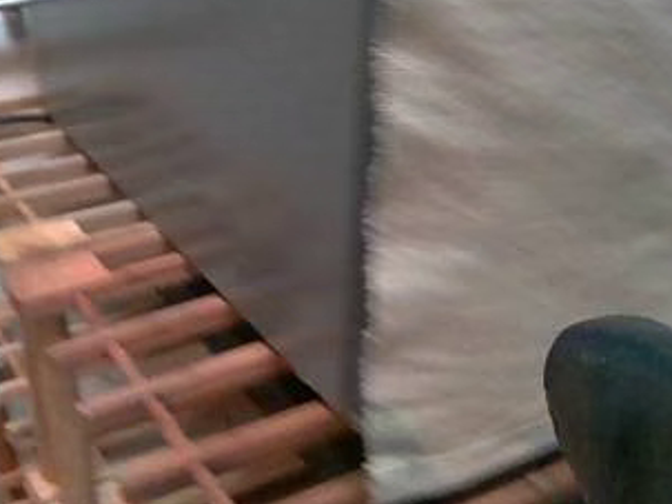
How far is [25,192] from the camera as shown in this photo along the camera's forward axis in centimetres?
58.1

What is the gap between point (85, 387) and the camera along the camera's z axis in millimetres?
451

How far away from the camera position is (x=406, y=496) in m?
0.346

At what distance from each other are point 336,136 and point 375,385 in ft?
0.284

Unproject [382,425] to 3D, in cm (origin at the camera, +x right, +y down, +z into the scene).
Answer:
(1.6, 6.1, 32.5)

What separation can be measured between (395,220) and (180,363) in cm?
19.5

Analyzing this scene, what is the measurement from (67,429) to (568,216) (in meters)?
0.286

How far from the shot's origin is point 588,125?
306 mm

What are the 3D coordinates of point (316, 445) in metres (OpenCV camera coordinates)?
(-0.009, 0.083, 0.395)

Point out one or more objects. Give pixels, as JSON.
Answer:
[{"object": "small grey fridge", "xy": [174, 52]}]

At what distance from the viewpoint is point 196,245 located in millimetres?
461

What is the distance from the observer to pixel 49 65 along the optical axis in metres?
0.653

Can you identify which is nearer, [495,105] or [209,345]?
[495,105]

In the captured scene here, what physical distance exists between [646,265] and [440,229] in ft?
0.340

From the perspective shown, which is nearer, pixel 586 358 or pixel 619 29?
pixel 586 358

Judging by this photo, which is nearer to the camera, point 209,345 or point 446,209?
point 446,209

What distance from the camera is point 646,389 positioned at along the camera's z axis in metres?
0.088

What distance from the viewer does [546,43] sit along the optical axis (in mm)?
281
